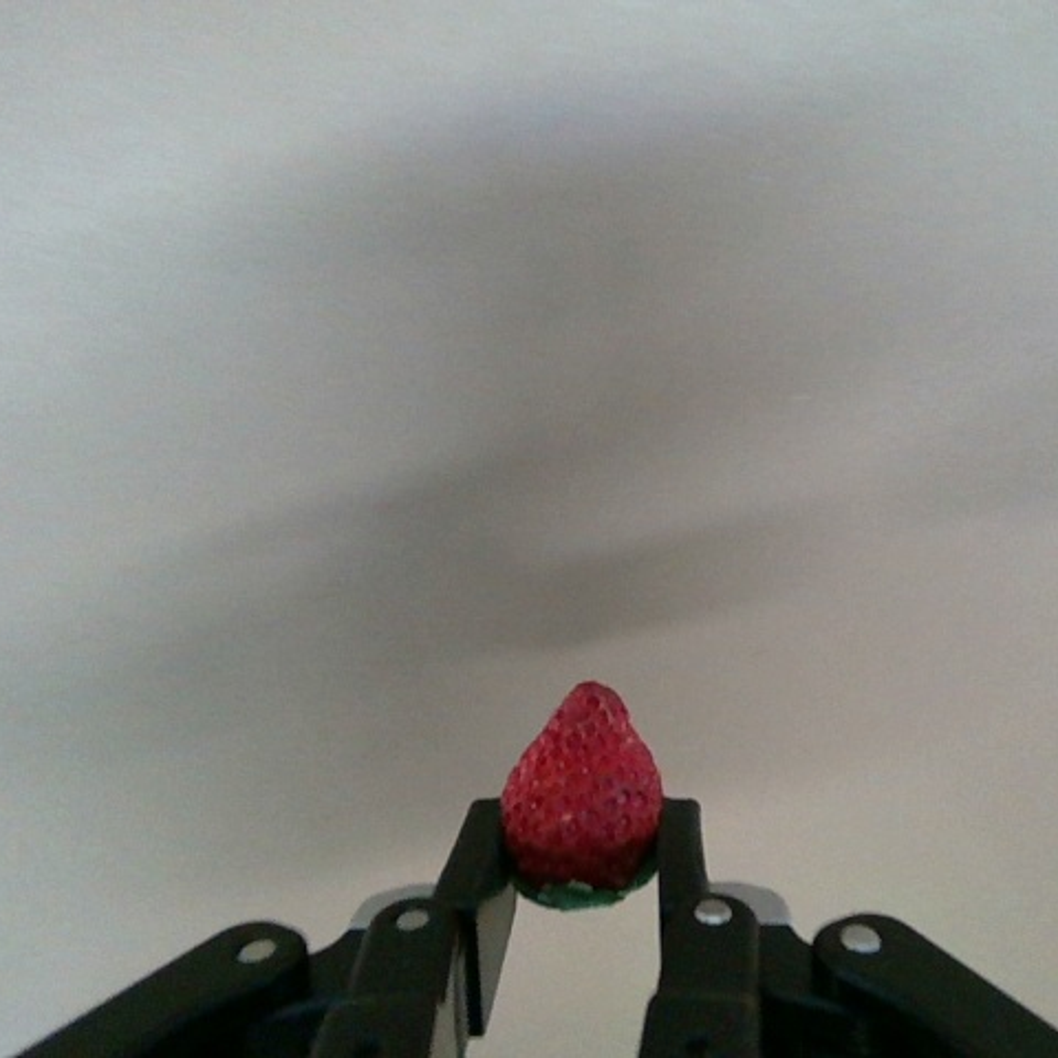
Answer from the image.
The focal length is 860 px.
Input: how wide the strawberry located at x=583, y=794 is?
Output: Approx. 2.7 centimeters
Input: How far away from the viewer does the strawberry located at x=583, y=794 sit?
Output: Approx. 14.2 centimeters
